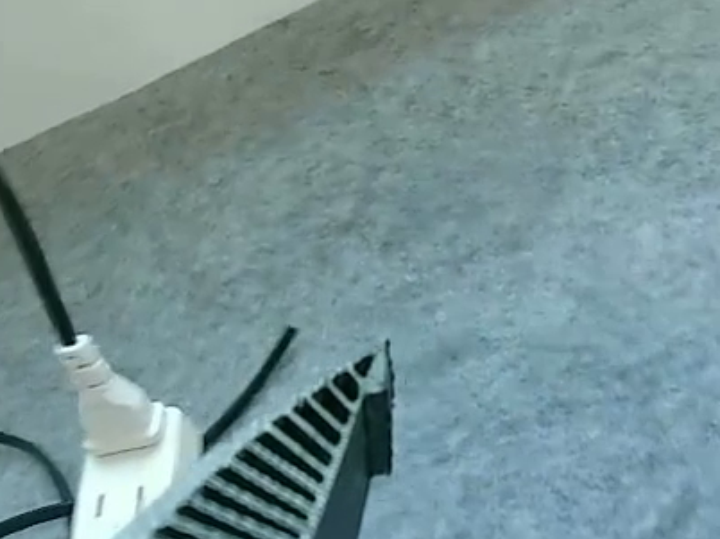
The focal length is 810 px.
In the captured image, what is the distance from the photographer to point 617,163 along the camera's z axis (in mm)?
271

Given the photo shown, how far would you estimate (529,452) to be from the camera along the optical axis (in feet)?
0.721

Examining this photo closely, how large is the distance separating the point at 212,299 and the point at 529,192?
0.414ft

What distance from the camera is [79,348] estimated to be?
227 mm

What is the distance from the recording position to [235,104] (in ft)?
1.305

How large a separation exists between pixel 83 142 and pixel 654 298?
315 millimetres

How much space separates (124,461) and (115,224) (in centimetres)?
15.6

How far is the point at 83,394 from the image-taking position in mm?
236

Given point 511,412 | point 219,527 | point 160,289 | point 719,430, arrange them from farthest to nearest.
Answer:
1. point 160,289
2. point 511,412
3. point 719,430
4. point 219,527

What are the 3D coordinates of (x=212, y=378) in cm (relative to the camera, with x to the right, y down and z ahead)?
(-5.1, 3.8, 28.9)

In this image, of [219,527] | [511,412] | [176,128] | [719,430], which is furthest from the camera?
[176,128]

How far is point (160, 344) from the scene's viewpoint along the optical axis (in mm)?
311

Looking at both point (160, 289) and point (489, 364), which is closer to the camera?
point (489, 364)

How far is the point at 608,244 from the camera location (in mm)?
252

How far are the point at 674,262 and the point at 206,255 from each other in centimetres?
18.3

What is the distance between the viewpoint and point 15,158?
45.4 centimetres

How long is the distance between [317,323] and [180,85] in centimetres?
20.4

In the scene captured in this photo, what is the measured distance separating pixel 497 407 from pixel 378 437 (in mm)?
120

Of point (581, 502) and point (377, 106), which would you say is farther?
point (377, 106)

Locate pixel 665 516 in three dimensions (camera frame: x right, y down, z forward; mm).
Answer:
(74, 60, 194)

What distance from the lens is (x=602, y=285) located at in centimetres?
24.2

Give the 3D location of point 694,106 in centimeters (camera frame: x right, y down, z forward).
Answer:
(11.7, -5.7, 27.3)

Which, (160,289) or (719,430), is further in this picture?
(160,289)
